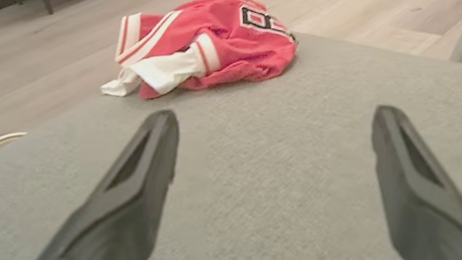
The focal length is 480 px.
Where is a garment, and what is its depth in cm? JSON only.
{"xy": [209, 44], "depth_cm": 44.6}
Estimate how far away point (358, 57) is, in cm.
47.0
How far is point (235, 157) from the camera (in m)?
0.342
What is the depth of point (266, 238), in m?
0.269
